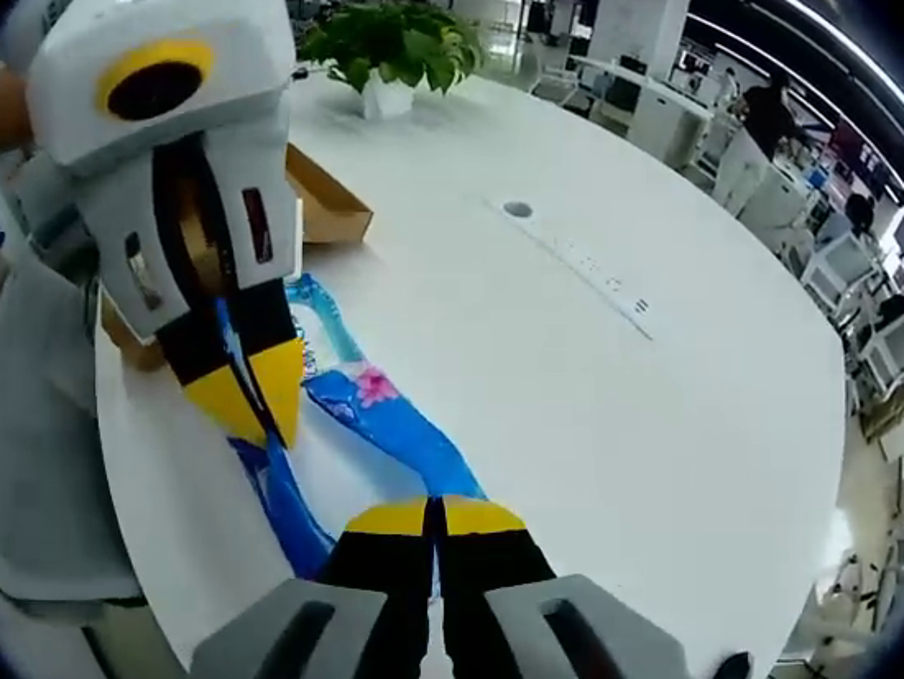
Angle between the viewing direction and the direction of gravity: 35°
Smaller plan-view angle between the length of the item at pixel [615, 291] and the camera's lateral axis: 51°
